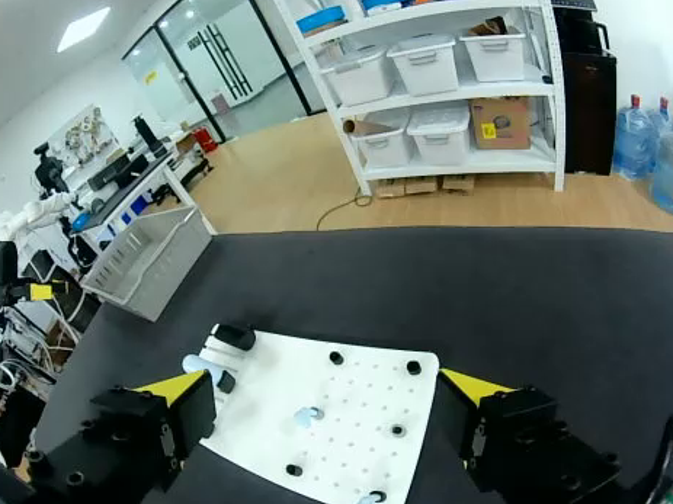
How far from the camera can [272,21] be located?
8.884 ft

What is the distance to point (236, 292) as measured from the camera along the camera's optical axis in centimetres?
44.9

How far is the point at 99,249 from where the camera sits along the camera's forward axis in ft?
7.18

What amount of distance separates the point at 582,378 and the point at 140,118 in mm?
3956

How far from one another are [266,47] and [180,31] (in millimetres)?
1348

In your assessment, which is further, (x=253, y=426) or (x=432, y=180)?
(x=432, y=180)

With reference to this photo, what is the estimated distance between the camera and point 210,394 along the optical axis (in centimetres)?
9.5

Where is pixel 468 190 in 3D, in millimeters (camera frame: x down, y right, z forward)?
(-338, 717, 1545)

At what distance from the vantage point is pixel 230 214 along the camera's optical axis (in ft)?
7.98

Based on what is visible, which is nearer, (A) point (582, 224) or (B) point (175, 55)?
(A) point (582, 224)

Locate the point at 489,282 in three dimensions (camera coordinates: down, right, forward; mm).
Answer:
(31, 162, 298)

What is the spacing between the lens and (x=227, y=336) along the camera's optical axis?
0.34 meters

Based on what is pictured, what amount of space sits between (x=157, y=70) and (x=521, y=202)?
4.81 metres

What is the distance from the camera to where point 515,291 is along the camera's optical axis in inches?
10.91

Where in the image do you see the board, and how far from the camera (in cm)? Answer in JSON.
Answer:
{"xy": [367, 410], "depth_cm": 24.9}

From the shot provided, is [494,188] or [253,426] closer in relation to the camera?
[253,426]

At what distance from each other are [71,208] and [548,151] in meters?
3.28

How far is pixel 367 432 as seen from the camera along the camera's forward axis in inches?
9.21

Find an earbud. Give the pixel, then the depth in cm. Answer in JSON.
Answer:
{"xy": [310, 416], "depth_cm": 26.2}
